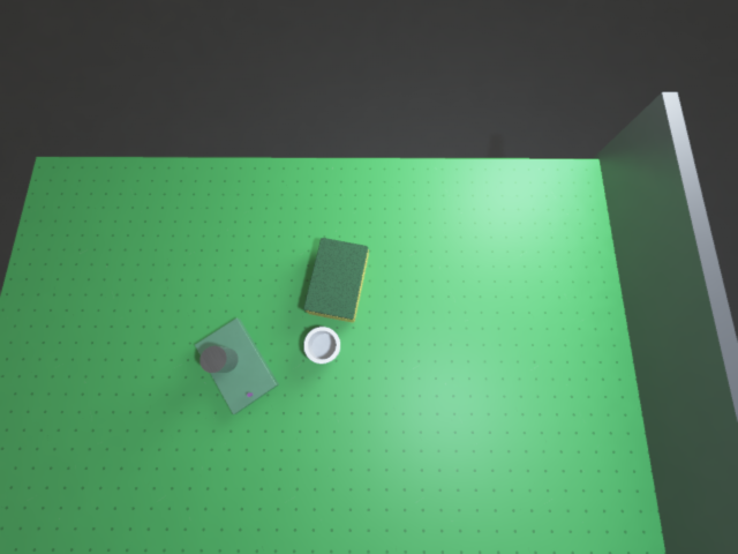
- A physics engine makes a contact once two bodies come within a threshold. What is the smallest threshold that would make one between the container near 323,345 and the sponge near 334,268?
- roughly 0.018m
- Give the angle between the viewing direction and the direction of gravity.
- roughly 14 deg
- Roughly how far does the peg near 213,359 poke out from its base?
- roughly 0.044m
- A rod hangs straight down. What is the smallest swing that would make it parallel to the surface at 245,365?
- roughly 90 deg
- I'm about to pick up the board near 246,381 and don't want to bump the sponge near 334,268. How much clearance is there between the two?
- roughly 0.090m
